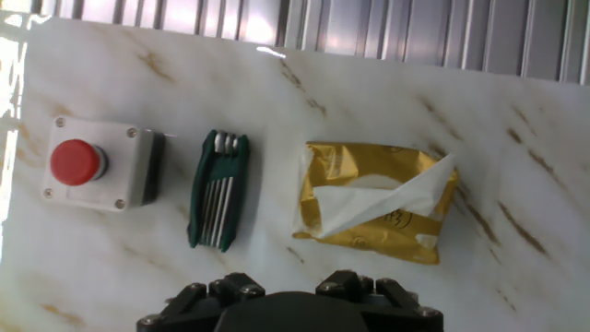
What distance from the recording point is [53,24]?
0.398m

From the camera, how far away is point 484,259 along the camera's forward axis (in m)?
0.405

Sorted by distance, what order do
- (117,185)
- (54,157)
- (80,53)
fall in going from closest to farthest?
1. (54,157)
2. (117,185)
3. (80,53)

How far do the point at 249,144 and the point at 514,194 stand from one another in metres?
0.262

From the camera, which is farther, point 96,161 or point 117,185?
point 117,185

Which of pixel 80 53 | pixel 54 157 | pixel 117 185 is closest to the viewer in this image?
pixel 54 157

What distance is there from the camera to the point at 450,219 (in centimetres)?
40.5

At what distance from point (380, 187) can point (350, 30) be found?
162 millimetres

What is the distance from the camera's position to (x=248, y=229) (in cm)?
40.1

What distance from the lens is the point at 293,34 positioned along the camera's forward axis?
16.00 inches

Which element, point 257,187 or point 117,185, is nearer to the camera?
point 117,185

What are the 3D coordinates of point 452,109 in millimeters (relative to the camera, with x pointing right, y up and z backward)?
(150, 51, -406)

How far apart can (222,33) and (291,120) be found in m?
0.108

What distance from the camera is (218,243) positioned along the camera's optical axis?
0.381 meters

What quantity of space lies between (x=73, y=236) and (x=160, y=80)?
0.170m

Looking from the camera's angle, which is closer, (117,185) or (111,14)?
(117,185)

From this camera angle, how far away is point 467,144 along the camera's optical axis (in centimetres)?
40.6

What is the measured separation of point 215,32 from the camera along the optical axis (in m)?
0.405

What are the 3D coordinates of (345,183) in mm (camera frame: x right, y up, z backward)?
(40, -18, -350)

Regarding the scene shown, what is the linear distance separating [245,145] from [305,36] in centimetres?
12.2

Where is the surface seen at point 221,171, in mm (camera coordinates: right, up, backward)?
(-71, -8, -386)

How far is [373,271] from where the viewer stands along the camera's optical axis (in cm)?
40.2

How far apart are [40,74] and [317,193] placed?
290mm
